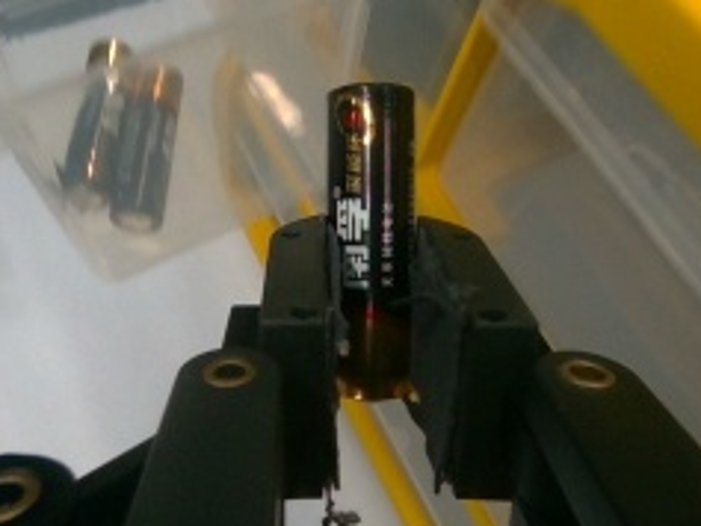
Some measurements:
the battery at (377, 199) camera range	9 cm
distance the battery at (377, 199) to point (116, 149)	6 cm
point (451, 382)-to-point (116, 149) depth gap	5 cm
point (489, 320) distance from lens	8 cm
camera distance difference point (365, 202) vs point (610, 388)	2 cm
